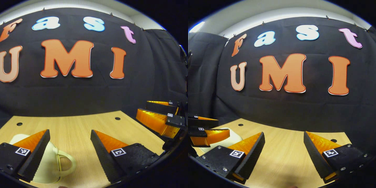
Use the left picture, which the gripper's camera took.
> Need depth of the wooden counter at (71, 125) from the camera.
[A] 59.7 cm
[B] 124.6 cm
[A]
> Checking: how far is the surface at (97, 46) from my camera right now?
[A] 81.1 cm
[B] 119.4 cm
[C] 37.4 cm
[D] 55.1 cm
[D]
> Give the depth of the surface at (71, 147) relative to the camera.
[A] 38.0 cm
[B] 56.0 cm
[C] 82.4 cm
[A]
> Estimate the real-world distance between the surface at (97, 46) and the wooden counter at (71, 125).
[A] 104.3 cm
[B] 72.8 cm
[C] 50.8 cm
[B]
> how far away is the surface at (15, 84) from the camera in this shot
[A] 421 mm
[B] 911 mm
[A]
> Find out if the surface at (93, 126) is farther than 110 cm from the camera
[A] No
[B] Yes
[A]
